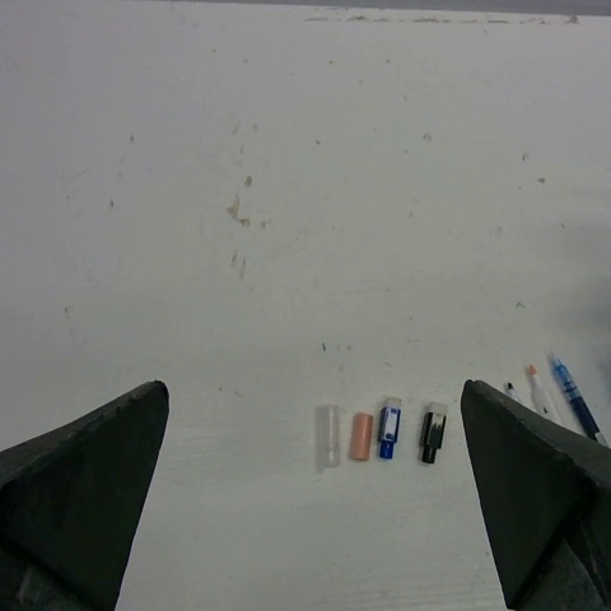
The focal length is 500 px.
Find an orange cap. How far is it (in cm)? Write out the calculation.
Position in the image: (362, 423)
Edge pixels: (359, 460), (363, 413)
Size in the image = √((363 - 359)² + (460 - 413)²) = 47 px
Actual size ≈ 3.1 cm
Depth = focal length · actual size / size in the image = 500 · 3.1 / 47 = 33.0 cm
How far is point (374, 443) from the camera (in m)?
0.34
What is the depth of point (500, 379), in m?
0.36
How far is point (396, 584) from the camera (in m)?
0.31
